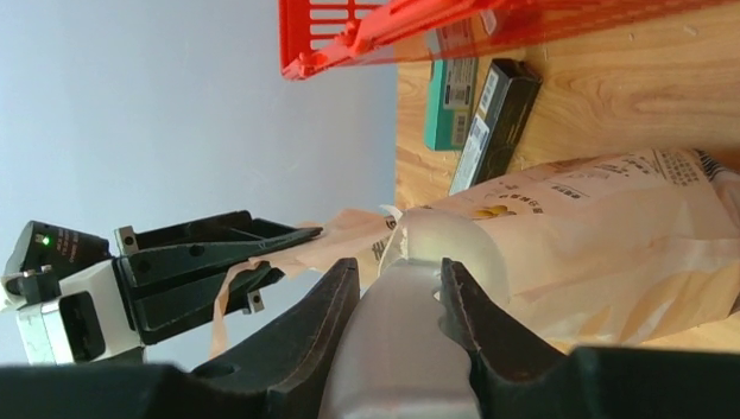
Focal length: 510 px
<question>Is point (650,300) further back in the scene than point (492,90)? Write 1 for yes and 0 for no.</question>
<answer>0</answer>
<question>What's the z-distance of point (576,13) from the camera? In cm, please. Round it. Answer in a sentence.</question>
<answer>That's 30 cm.</answer>
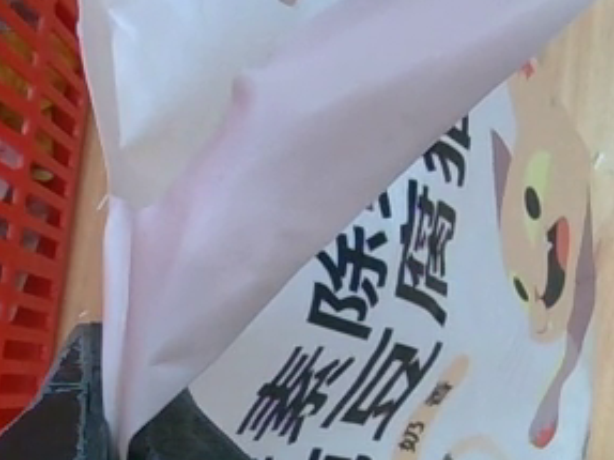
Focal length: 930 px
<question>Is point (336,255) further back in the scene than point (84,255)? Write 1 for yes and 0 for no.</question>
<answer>0</answer>
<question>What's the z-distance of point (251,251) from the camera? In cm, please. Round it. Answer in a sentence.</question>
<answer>That's 12 cm.</answer>
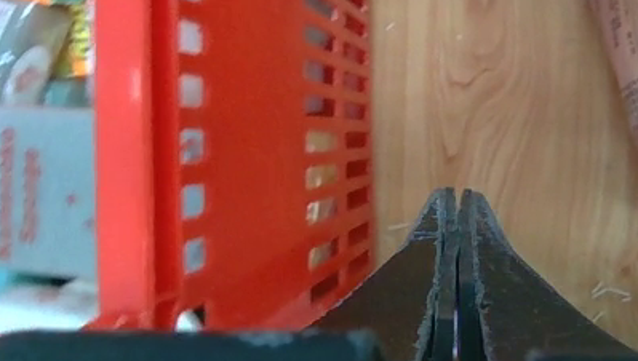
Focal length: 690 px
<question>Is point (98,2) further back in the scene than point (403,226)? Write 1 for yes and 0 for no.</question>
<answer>0</answer>
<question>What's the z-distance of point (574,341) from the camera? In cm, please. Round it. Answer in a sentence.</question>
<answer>That's 7 cm.</answer>
